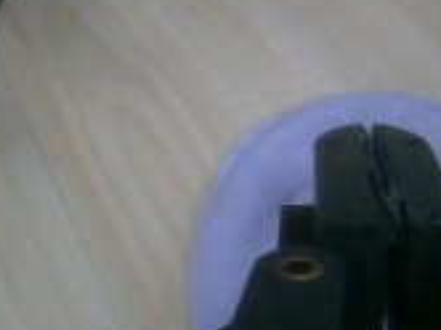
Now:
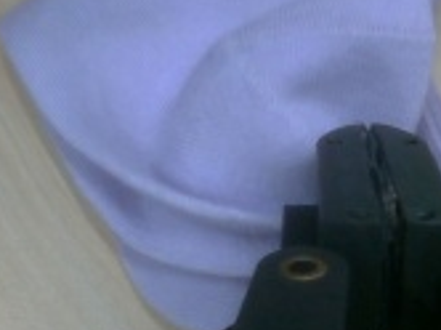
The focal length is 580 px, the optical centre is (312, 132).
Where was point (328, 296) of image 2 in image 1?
on the gripper
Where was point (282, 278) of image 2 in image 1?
on the gripper
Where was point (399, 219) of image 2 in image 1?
on the gripper
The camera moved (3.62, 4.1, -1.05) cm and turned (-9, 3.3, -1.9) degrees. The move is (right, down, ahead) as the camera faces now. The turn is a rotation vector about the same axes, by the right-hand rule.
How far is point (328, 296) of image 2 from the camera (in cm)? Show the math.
In image 1: it moves with the camera, so can't triangulate
Depth by eye ≈ 5.8 cm
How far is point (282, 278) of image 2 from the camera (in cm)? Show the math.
In image 1: it moves with the camera, so can't triangulate
Depth by eye ≈ 6.1 cm
